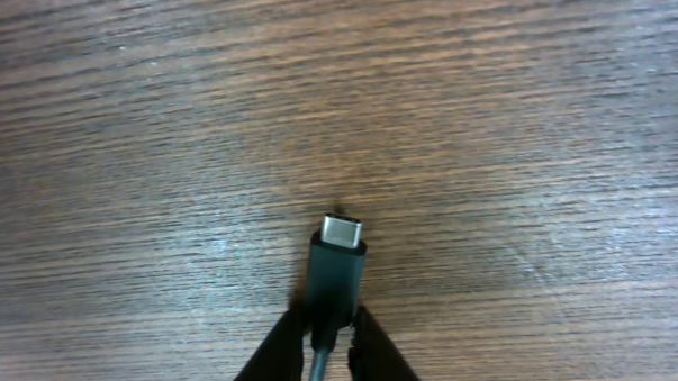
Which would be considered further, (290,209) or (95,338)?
(95,338)

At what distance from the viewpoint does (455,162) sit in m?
0.07

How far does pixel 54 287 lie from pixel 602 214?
133 millimetres

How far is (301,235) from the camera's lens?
83 mm

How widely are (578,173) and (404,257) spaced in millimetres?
40

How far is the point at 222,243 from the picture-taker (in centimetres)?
8.5

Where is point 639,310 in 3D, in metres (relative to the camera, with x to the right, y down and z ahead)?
(0.074, 0.029, 0.090)

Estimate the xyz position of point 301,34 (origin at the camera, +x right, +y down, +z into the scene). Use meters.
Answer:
(-0.007, -0.027, 0.064)

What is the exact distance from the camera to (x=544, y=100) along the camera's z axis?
0.07 metres

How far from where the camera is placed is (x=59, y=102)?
0.07 meters

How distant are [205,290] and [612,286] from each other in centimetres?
9.9

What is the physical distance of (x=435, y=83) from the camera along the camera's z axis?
6.7cm

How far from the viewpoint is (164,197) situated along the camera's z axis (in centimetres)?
8.0

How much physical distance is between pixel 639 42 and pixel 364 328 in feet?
0.24

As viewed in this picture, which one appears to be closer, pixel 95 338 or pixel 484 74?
pixel 484 74

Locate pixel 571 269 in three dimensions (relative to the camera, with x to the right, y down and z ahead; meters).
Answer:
(0.054, 0.018, 0.085)

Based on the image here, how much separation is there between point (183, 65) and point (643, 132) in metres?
0.09

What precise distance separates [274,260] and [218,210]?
1.8cm

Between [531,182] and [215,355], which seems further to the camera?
[215,355]

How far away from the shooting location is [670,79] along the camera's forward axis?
6.6cm

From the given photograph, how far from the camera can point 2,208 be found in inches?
3.23
